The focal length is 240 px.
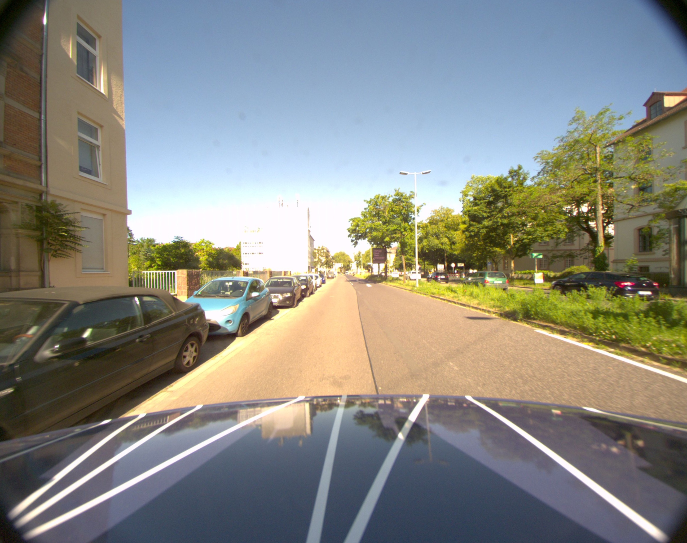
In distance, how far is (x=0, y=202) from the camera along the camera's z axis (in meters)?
7.12

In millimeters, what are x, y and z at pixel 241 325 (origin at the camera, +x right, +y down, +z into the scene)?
(-2602, 1298, 6050)

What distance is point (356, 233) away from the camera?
32466 mm

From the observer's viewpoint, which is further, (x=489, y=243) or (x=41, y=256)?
(x=489, y=243)

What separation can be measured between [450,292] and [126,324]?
12752 millimetres

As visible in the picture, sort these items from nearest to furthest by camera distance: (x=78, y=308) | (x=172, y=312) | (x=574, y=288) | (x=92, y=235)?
(x=78, y=308), (x=172, y=312), (x=92, y=235), (x=574, y=288)

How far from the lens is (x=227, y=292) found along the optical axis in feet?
25.1

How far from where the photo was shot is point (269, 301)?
845 centimetres

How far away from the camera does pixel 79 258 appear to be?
9.09 m

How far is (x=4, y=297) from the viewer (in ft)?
23.7

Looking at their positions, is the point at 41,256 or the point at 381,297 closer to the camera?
the point at 41,256

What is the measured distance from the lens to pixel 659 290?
10127mm

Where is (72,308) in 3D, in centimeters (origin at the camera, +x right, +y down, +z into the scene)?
(-303, 38, 268)

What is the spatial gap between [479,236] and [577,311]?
2653 centimetres

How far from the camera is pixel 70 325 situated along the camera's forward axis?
96.3 inches

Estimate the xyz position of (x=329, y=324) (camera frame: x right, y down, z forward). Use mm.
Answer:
(-517, 1646, 7934)

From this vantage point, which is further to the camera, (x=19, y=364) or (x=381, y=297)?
(x=381, y=297)

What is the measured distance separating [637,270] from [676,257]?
1369 centimetres

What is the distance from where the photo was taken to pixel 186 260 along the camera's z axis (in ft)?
105

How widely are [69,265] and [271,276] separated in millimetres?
15673

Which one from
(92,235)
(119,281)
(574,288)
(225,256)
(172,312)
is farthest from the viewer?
(225,256)

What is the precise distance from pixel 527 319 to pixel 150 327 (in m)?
8.14

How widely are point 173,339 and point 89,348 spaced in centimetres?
105
